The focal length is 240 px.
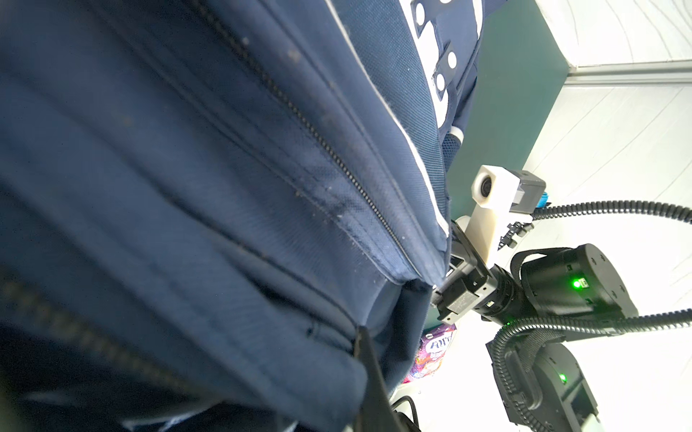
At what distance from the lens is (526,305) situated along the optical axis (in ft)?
0.802

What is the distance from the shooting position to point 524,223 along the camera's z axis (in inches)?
8.85

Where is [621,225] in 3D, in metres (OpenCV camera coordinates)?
(0.539, 0.028, 0.468)

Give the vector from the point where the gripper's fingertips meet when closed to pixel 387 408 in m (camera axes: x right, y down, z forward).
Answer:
(0.012, -0.005, -0.034)

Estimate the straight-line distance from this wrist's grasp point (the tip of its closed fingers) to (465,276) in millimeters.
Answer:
180

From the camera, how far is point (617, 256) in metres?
0.465

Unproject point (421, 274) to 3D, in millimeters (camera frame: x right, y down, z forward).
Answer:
(38, 29, 117)

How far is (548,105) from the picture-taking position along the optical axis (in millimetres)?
551

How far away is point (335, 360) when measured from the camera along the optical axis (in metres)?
0.072

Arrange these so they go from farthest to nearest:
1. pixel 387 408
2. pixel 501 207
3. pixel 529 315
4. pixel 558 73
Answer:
pixel 558 73, pixel 529 315, pixel 501 207, pixel 387 408

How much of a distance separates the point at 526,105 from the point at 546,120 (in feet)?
0.420

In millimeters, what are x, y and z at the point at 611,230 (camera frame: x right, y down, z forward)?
(531, 37, 477)

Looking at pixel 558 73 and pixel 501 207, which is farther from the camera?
pixel 558 73

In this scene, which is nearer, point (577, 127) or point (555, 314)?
point (555, 314)

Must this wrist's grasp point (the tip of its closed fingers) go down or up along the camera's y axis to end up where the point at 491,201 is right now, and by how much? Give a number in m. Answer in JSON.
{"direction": "up", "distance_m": 0.058}

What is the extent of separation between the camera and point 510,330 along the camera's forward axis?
0.793 ft

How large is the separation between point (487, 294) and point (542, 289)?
54 mm

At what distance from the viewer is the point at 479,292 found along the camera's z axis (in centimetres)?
22.4

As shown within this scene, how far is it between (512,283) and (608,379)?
1.413 feet

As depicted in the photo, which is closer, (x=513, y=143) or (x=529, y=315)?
(x=529, y=315)

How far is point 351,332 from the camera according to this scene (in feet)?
0.289

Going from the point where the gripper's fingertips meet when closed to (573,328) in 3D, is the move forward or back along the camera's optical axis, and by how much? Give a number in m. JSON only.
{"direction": "forward", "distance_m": 0.116}

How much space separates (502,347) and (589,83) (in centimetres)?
61.6

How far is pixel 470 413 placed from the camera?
620mm

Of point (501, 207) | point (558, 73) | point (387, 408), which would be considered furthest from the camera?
point (558, 73)

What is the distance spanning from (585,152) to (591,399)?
0.496m

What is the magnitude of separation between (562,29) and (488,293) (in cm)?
54.4
